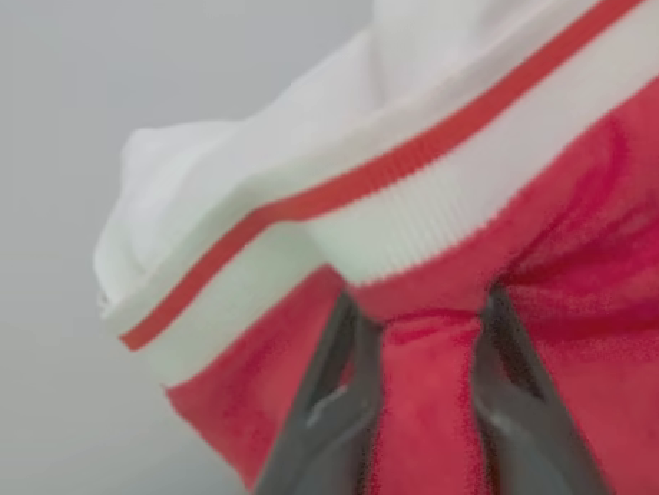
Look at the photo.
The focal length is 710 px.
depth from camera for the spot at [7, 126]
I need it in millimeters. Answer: 420 millimeters.
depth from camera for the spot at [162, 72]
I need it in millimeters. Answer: 435 millimeters.
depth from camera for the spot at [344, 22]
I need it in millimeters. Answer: 459 millimeters.
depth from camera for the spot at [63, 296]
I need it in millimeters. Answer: 484 millimeters.
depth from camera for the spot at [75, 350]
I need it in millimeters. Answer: 507 millimeters.
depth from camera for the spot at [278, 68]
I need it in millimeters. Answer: 458 millimeters.
